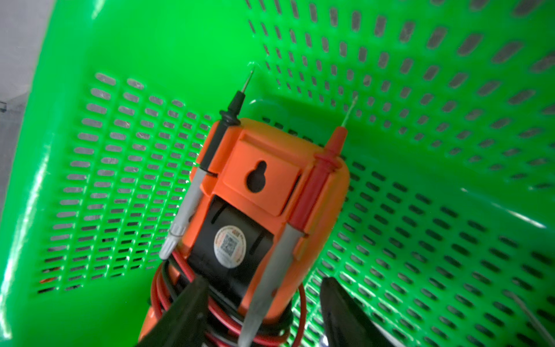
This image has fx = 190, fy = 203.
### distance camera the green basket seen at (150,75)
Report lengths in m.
Approx. 0.10 meters

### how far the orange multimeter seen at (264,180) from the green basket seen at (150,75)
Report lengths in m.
Approx. 0.08 meters

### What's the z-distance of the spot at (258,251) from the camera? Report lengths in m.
Approx. 0.09 meters

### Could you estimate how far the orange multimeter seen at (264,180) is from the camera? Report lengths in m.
Approx. 0.10 meters

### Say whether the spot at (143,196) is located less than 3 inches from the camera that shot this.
No

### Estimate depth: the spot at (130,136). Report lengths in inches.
Approx. 4 inches

